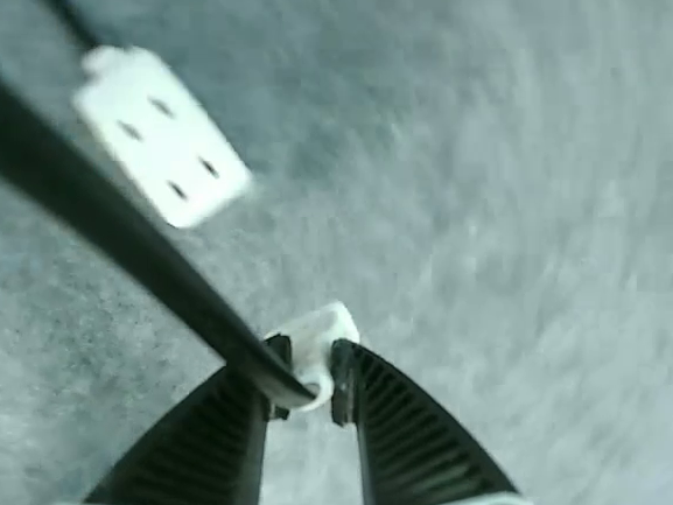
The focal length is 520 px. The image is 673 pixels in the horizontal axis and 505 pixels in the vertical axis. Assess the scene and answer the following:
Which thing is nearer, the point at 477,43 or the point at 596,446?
the point at 477,43

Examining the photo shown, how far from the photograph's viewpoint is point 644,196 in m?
0.206

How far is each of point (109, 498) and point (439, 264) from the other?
0.485 feet

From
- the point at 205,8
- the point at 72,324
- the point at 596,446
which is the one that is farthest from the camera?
the point at 596,446

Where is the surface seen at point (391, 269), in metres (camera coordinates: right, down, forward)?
(0.021, 0.007, 0.201)

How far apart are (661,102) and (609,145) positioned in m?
0.025

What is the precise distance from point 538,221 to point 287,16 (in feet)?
0.389

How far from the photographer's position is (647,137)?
0.655 ft

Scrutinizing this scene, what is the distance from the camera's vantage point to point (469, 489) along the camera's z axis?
0.082m

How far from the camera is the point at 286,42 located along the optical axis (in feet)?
0.583

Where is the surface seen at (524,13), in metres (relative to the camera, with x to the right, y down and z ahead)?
(0.066, -0.083, 0.183)

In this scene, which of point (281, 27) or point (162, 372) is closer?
point (281, 27)

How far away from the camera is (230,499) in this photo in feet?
0.273

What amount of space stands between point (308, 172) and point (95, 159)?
72 millimetres

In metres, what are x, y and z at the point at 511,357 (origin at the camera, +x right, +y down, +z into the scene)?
(0.072, 0.044, 0.216)

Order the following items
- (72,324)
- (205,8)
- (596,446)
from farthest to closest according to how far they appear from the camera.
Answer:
1. (596,446)
2. (72,324)
3. (205,8)

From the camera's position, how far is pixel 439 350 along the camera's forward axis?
0.212 m

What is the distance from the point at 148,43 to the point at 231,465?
140 millimetres

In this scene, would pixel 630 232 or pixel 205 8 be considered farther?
pixel 630 232

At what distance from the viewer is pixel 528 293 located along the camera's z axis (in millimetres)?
210

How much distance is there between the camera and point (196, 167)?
0.575ft

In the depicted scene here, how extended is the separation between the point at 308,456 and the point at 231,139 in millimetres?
131

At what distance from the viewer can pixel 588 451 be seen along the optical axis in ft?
0.762
